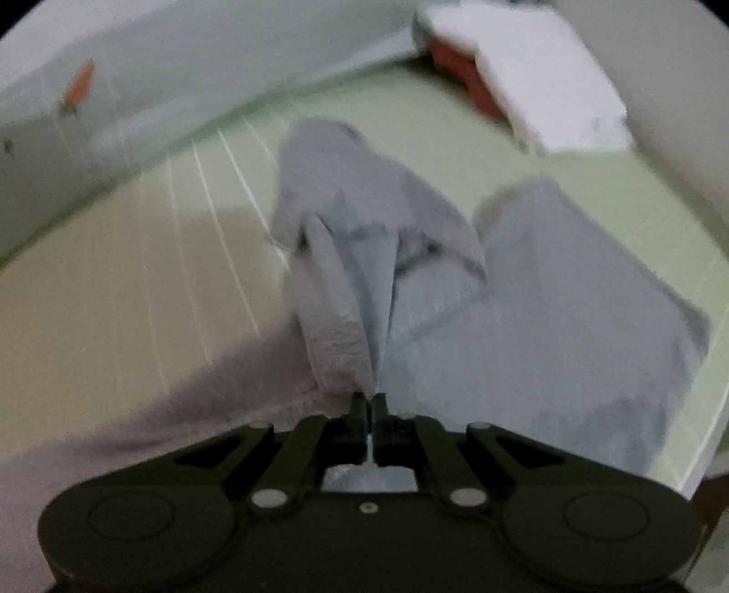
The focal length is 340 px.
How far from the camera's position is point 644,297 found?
0.760ft

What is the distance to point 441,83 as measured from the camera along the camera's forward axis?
45.3 centimetres

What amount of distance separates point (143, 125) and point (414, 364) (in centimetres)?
39.9

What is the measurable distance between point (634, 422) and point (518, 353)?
10.9cm

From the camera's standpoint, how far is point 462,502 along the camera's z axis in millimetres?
52

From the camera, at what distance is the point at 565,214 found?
11.21 inches

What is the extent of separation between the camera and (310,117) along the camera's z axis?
39.2 centimetres

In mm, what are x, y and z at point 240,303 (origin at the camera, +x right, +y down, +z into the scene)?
(-102, -9, 252)

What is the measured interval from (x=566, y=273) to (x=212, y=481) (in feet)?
0.913

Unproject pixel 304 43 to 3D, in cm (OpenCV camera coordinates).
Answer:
(-8.9, -36.6, 34.2)

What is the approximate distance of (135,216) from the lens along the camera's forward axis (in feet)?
1.106

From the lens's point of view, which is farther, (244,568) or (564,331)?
(564,331)

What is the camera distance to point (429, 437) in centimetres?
8.1

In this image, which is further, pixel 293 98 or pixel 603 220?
pixel 293 98

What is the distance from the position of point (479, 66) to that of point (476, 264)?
1.080 ft

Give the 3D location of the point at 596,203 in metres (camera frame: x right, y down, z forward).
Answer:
(0.251, -0.123, 0.299)

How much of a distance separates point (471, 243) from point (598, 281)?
0.121 m

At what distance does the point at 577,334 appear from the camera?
21.4 cm

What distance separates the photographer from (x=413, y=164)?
327 millimetres

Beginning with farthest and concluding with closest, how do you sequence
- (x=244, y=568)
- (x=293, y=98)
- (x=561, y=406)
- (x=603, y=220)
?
(x=293, y=98) > (x=603, y=220) > (x=561, y=406) > (x=244, y=568)

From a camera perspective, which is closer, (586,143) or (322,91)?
(586,143)

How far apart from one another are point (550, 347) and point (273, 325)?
0.196 metres

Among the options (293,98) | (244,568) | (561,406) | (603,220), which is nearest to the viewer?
(244,568)
